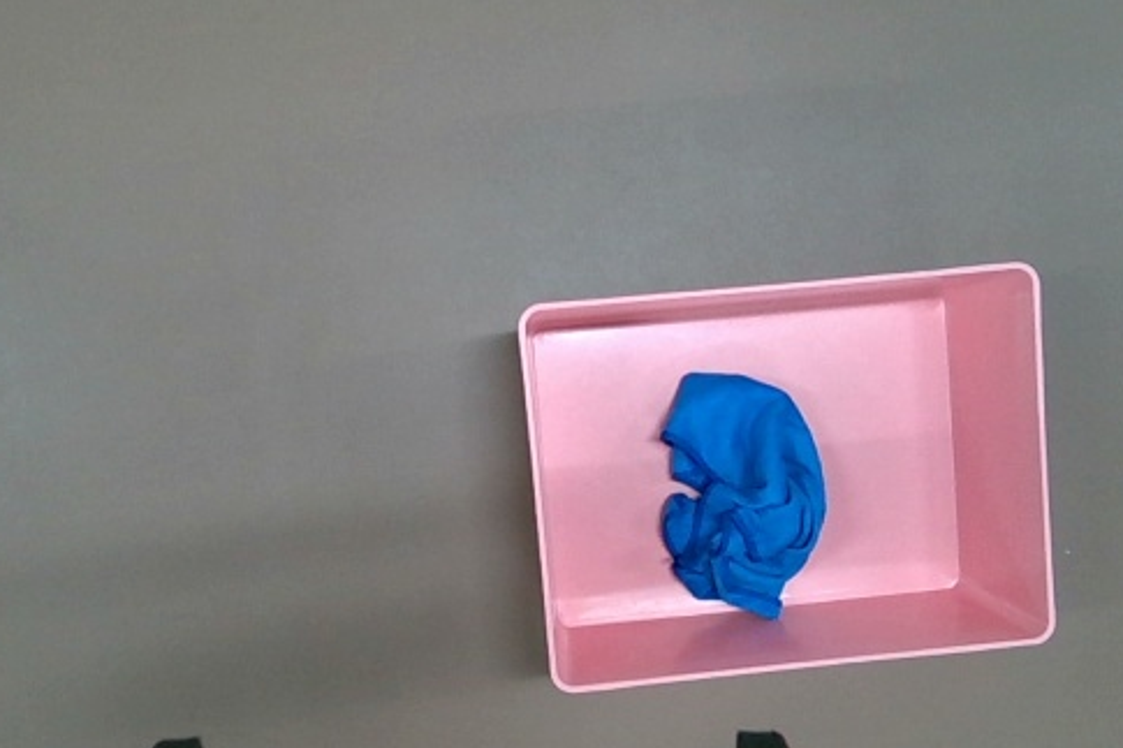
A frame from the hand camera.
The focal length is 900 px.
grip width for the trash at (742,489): 4in.
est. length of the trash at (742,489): 6in.
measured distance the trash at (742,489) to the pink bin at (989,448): 7in.
